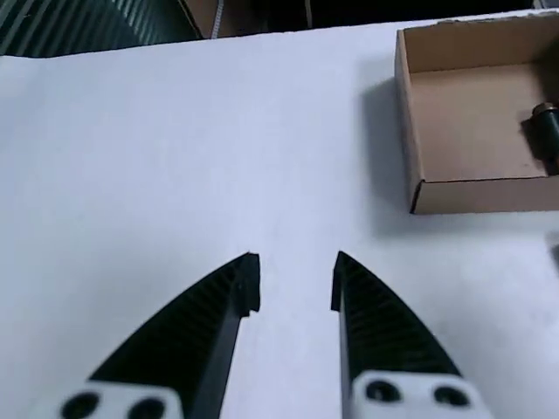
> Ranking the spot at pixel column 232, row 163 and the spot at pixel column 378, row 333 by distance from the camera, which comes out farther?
The spot at pixel column 232, row 163.
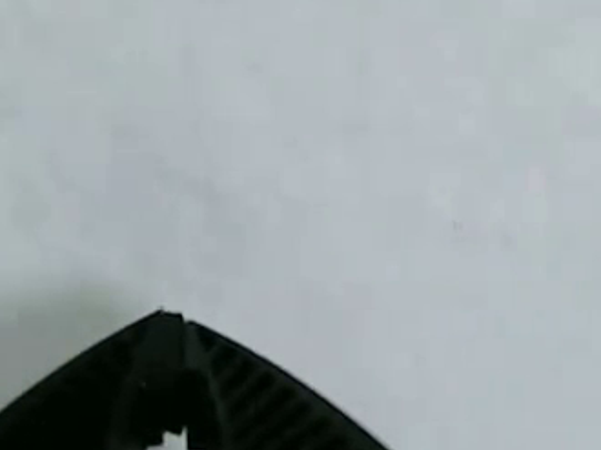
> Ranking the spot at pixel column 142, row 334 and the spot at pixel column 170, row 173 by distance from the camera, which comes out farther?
The spot at pixel column 170, row 173.
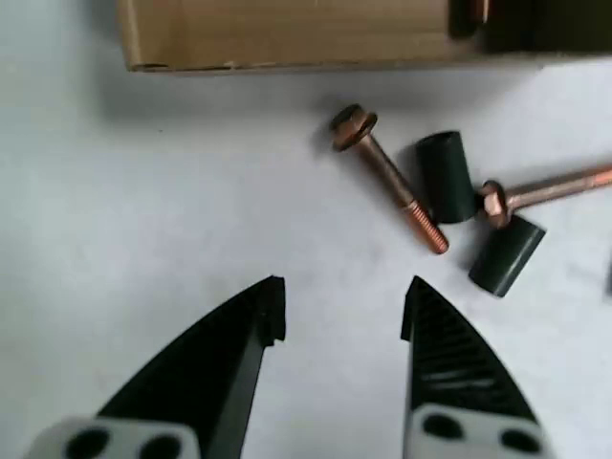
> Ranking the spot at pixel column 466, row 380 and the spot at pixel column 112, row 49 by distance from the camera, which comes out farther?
The spot at pixel column 112, row 49.
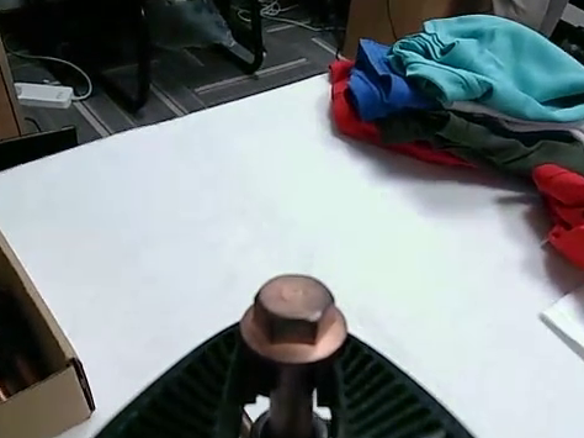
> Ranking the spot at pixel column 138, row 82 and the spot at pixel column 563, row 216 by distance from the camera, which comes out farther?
The spot at pixel column 138, row 82.
